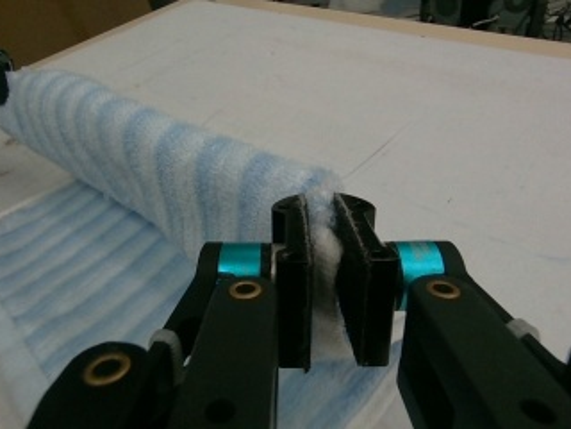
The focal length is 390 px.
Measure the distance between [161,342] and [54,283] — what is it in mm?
194

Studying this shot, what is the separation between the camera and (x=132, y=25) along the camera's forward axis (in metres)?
0.558

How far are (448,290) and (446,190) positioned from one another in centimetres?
16.8

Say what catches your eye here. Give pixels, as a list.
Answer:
- towel (143, 165)

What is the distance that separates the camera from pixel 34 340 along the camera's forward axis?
0.194 meters

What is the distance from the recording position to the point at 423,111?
283 millimetres

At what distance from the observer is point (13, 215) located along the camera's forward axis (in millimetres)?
271

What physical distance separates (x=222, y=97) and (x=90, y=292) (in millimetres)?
209

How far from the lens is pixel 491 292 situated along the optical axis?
17.5 centimetres

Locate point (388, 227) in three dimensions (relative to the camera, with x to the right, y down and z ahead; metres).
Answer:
(0.055, 0.007, 0.210)

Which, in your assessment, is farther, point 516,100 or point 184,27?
point 184,27

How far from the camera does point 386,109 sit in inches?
11.50

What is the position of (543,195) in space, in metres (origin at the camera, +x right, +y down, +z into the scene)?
(0.139, -0.010, 0.210)

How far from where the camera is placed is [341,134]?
0.914 ft

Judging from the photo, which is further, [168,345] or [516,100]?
[516,100]

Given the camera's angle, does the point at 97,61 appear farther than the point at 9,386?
Yes

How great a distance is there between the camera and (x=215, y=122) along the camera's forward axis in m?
0.319

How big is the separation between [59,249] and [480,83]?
0.320m
